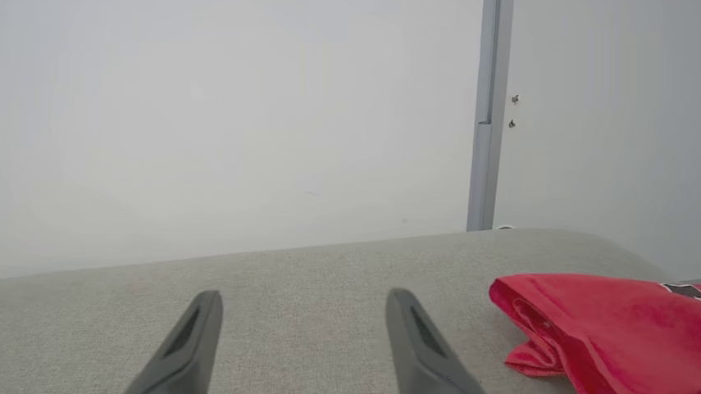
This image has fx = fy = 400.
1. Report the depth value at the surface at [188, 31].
55.3 centimetres
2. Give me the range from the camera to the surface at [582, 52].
67.4 centimetres
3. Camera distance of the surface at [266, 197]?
65.4 centimetres
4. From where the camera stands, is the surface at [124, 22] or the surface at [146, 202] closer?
the surface at [124, 22]
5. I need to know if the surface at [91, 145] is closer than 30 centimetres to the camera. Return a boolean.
false
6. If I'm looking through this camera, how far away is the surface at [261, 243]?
67.9 centimetres
